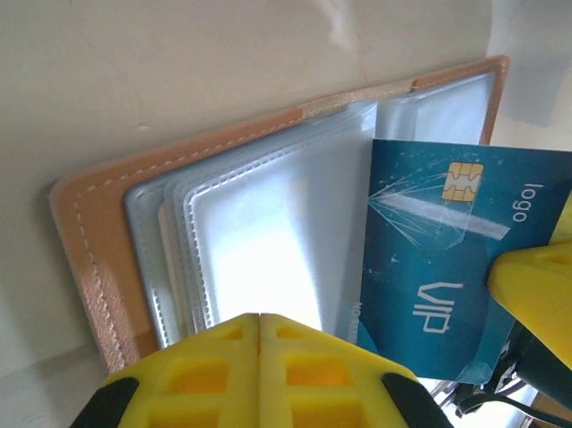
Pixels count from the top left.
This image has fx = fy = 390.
I want a half-size crop that excludes the blue credit card seen at (x=450, y=206). Which half do I discard, left or right?
Answer:
Right
Suppose I mirror this picture across its vertical axis. Would the card holder seen at (x=90, y=211) then appear on the right or left?
Answer:
Right
